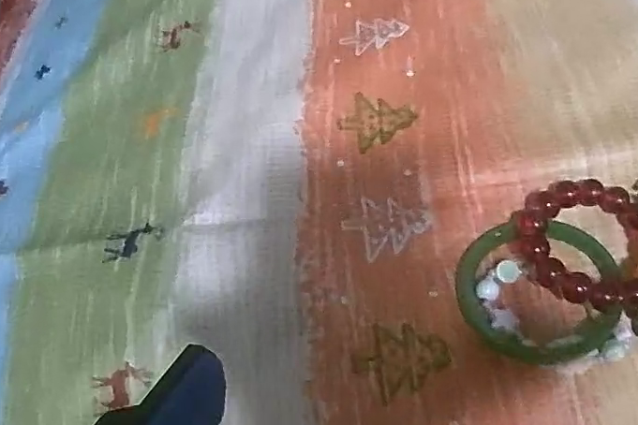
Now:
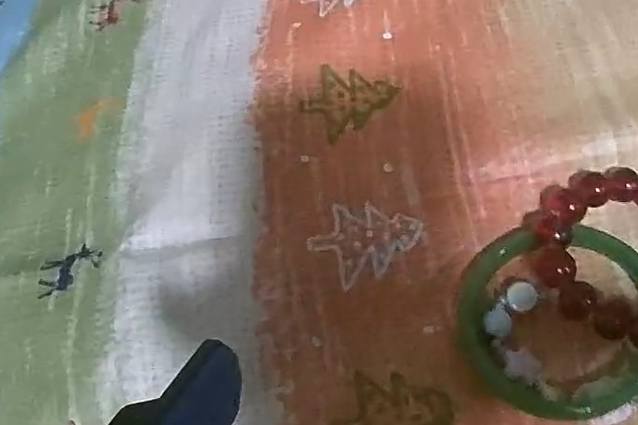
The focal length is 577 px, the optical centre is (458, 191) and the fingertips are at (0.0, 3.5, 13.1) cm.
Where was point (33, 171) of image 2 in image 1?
[100, 162]
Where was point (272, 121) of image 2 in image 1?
[315, 133]
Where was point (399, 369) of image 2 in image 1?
[409, 322]
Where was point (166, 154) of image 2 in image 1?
[224, 154]
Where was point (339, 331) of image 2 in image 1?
[363, 292]
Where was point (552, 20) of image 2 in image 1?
[541, 65]
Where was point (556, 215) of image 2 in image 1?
[537, 211]
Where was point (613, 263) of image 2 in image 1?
[580, 252]
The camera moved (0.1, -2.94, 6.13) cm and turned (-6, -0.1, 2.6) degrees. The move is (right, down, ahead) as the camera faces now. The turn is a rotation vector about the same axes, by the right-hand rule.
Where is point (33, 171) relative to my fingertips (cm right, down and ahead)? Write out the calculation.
Match in image 1: (100, 162)
Lens distortion: too large to triangulate
Depth by eye ≈ 24.0 cm
Right of the camera ≈ -22.1 cm
Down from the camera ≈ -1.0 cm
Offset = (right, down, depth) - fingertips = (-22.1, -1.0, 24.0) - (0.0, 3.5, 13.1) = (-22.1, -4.5, 10.9) cm
Between the fingers? no
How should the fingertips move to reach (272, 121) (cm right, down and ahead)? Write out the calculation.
Match in image 1: (315, 133)
Lens distortion: small
Without the rotation = (315, 133) rotated by (6, 0.1, -2.6) degrees = (310, 78)
Shift in y = 78 - 121 = -43 px
Pixels from centre = 78 - 191 = -113 px
Depth = (focal length · move down - pixels from centre · move ahead) / shift = (577 · (-2.94) - (-113) · 6.13) / (-43) = (-1696.38 - (-692.69)) / (-43) = -1003.69 / (-43) = 23.3 cm
Right of the camera ≈ -7.8 cm
Down from the camera ≈ -3.0 cm
Offset = (right, down, depth) - fingertips = (-7.8, -3.0, 23.3) - (0.0, 3.5, 13.1) = (-7.8, -6.5, 10.2) cm
Between the fingers? no
